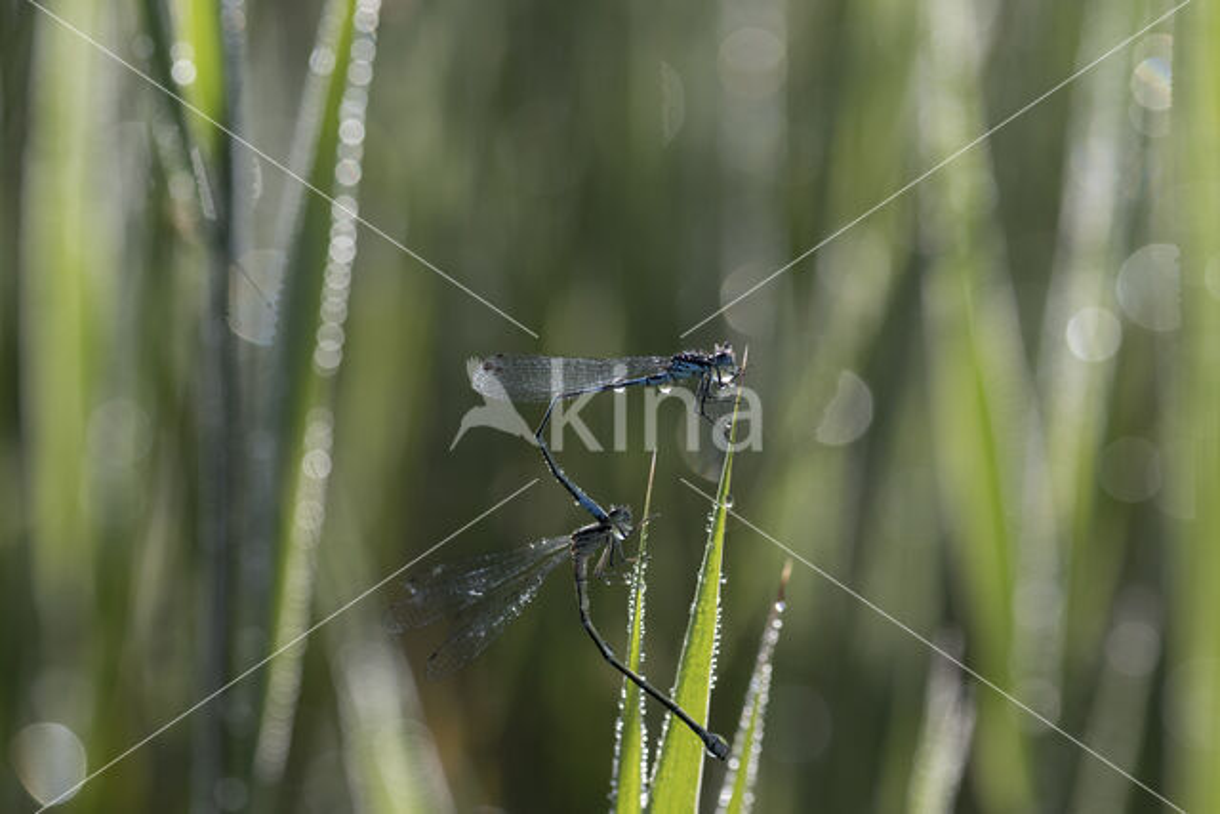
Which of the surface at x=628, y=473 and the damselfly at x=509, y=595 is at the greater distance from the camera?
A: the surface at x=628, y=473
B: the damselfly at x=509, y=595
A

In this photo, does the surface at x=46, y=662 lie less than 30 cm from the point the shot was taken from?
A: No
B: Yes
B

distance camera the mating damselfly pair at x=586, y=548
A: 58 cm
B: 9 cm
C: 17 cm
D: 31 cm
C

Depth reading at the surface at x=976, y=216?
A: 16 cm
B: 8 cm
A

